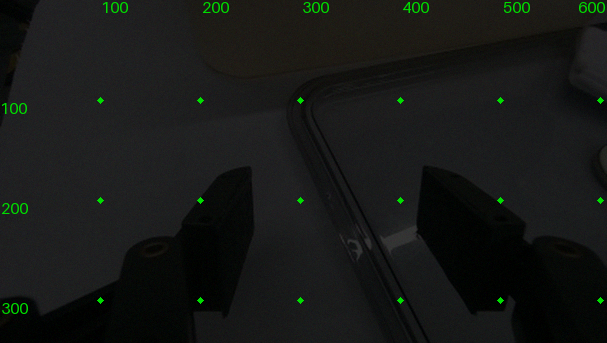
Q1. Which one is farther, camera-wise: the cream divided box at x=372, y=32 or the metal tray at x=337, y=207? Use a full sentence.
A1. Of the cream divided box at x=372, y=32 and the metal tray at x=337, y=207, the one with the larger depth is the cream divided box.

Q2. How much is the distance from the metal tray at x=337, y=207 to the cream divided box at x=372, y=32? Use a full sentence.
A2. The cream divided box at x=372, y=32 lies at a distance from the metal tray at x=337, y=207 of about 9.6 centimetres.

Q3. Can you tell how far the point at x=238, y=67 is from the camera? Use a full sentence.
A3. The point at x=238, y=67 sits 15.7 centimetres from the camera.

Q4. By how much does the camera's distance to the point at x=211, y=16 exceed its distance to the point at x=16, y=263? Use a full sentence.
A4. Relative to the camera, the point at x=211, y=16 is deeper than the point at x=16, y=263 by 2.5 centimetres.

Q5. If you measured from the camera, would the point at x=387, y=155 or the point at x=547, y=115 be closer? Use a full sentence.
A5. The nearer to the camera, of the point at x=387, y=155 and the point at x=547, y=115, is the point at x=387, y=155.

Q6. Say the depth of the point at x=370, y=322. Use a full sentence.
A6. The point at x=370, y=322 has a depth from the camera of 10.7 centimetres.

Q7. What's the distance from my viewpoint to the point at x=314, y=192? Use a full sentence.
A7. The distance between the lens and the point at x=314, y=192 is 13.3 centimetres.

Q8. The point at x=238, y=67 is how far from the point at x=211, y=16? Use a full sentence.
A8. From the point at x=211, y=16 to the point at x=238, y=67 it is 2.9 centimetres.

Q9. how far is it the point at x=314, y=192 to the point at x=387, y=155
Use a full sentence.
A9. The estimated distance from the point at x=387, y=155 to the point at x=314, y=192 is 4.1 centimetres.

